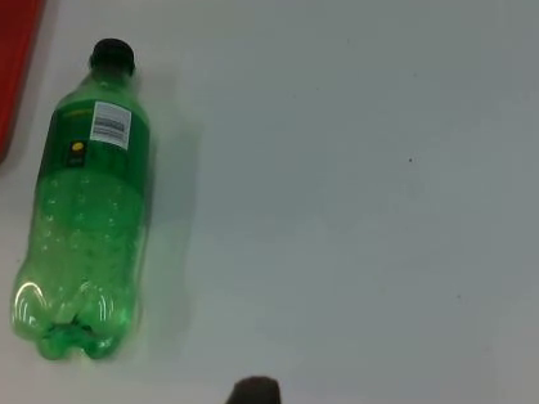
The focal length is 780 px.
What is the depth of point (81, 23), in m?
0.644
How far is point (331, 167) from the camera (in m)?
0.531
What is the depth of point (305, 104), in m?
0.573
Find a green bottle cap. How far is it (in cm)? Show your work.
Pixel: (112, 52)
Endpoints: (93, 51), (132, 58)
Apparent size = √((132 - 93)² + (58 - 51)²) = 40 px
Real size ≈ 2.7 cm
Depth = focal length · real size / apparent size = 780 · 2.7 / 40 = 52.6 cm
